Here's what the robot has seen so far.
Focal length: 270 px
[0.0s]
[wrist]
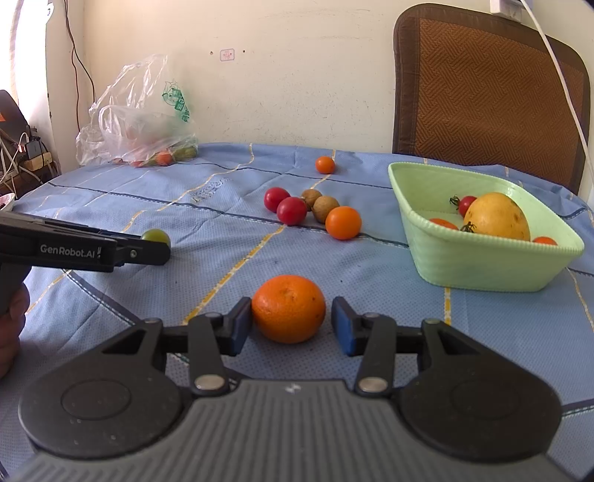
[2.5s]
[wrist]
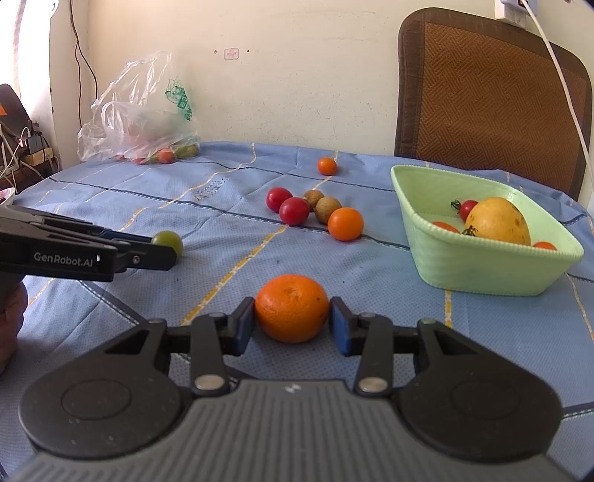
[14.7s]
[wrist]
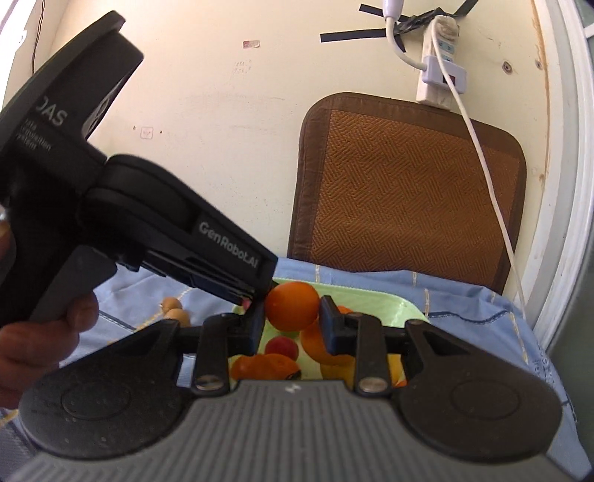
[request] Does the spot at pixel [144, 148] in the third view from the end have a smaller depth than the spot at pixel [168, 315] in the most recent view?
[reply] no
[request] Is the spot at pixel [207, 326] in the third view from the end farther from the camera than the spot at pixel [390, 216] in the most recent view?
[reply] no
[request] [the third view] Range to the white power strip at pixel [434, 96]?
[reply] approximately 32.3 cm
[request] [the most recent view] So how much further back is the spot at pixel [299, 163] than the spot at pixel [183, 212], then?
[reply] approximately 31.5 cm
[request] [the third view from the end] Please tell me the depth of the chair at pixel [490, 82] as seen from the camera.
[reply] approximately 29.3 cm
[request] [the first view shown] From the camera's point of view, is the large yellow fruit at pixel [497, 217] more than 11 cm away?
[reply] yes
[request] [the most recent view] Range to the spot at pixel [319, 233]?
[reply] approximately 42.1 cm
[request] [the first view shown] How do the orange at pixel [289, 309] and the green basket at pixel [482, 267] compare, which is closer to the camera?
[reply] the orange
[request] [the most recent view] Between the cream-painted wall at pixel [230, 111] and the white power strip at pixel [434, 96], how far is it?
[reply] approximately 32.8 cm
